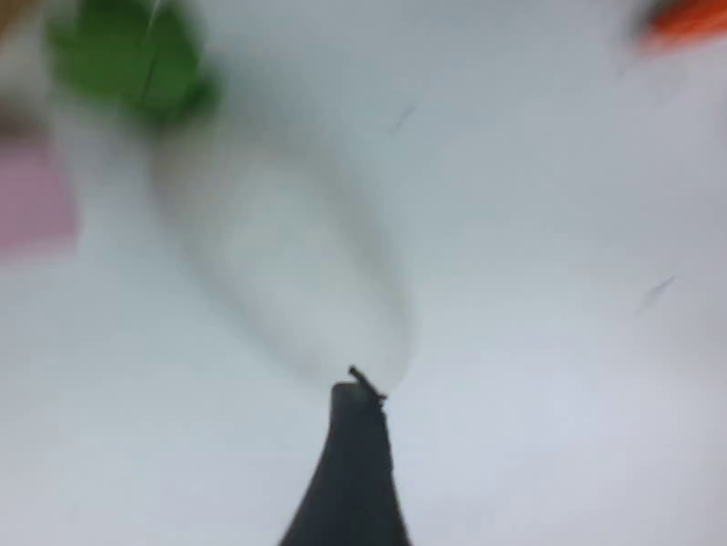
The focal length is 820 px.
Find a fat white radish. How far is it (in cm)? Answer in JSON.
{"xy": [281, 247], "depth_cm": 31.6}
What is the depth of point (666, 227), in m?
0.364
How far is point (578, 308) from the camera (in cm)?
35.8
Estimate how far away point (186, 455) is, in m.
0.318
